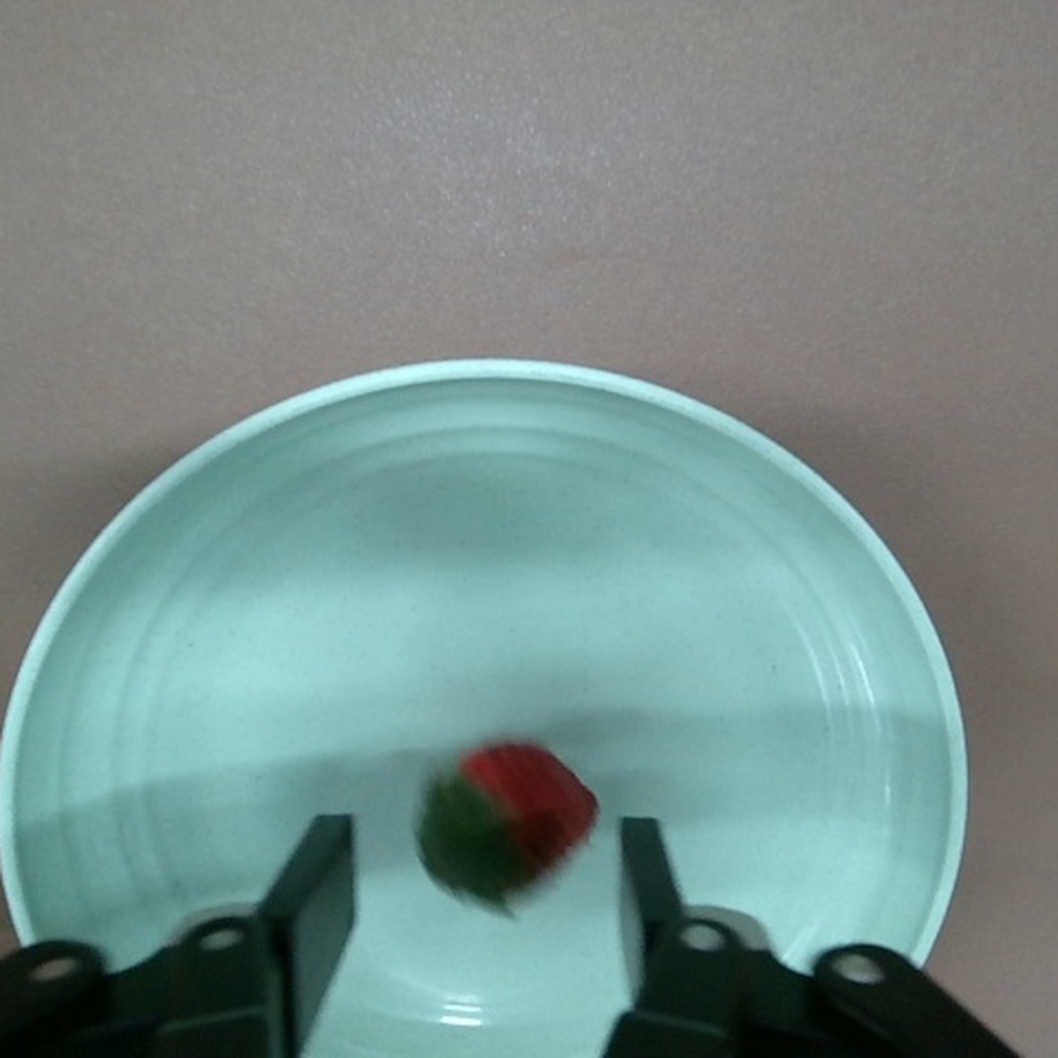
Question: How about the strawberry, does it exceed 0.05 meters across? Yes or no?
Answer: no

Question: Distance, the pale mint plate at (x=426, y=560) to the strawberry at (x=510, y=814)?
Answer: 0.05 meters

